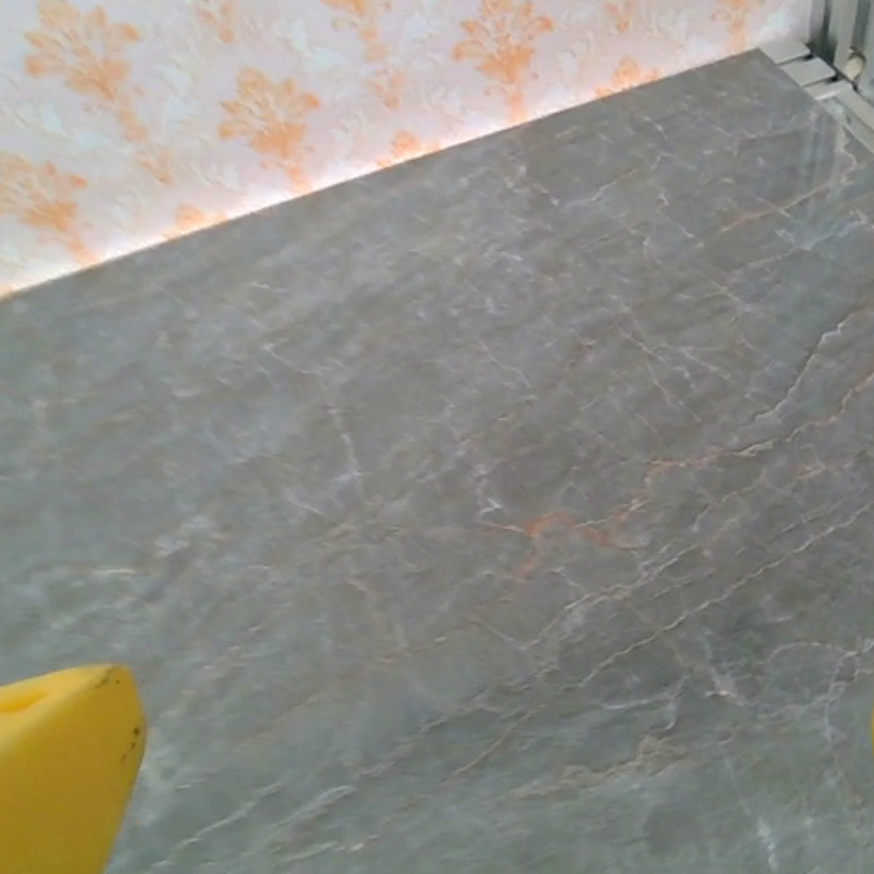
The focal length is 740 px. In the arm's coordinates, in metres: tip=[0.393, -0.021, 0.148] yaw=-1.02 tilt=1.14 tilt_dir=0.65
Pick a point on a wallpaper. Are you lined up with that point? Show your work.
Wallpaper: at (87, 120)
Where the gripper would land if it went straight down: (614, 862)
Error right in the picture: about -0.249 m
Error up in the picture: about 0.349 m
Picture right, in the arm's axes = (cos(yaw), sin(yaw)) = (cos(-1.02), sin(-1.02)) = (0.523, -0.852)
Picture up, in the arm's axes = (-sin(yaw), cos(yaw)) = (0.852, 0.523)
Move = error right * picture right + error up * picture up = -0.249 * (0.523, -0.852) + 0.349 * (0.852, 0.523) = (0.167, 0.395) m
Target = tip + move = (0.393, -0.021) + (0.167, 0.395) = (0.560, 0.374) m
Length of the move = sqrt(0.167^2 + 0.395^2) = 0.429 m
Lined up (within 0.02 m)? 0.429 >= 0.02, so no
